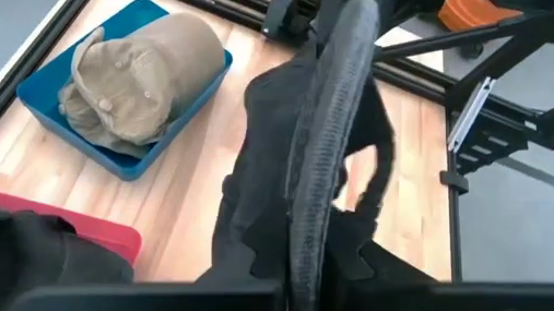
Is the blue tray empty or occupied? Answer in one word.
Occupied
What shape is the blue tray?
Rectangular with rounded corners
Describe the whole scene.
A light wooden tabletop holds a blue tray with a tan cloth item in it and, at the left edge, a red tray with dark fabric in it. A dark fabric item with a strap-like loop fills the middle of the view, close to the camera. Black metal framing runs around the table, with a grey floor and an orange object beyond it.
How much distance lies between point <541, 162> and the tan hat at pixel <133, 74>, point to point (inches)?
94.3 inches
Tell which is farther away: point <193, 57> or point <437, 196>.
Point <437, 196>
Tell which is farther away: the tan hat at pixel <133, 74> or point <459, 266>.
Point <459, 266>
